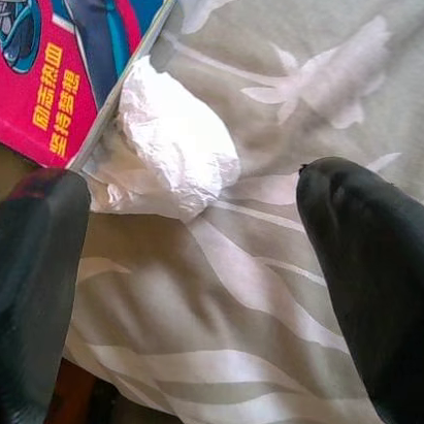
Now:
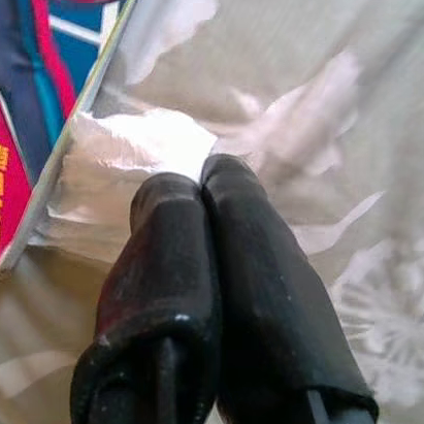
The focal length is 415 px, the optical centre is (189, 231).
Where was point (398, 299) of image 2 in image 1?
hidden
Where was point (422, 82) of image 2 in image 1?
out of view
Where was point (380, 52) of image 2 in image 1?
[409, 23]
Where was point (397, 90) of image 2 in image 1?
[422, 59]
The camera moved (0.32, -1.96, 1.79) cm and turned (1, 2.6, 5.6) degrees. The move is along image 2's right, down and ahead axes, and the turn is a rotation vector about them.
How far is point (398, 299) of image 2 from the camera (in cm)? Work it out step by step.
Same point in image 1: hidden, so can't triangulate
Depth by eye ~ 13.4 cm
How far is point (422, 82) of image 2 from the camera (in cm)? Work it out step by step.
Same point in image 1: out of view, so can't triangulate
Depth by eye ~ 12.3 cm
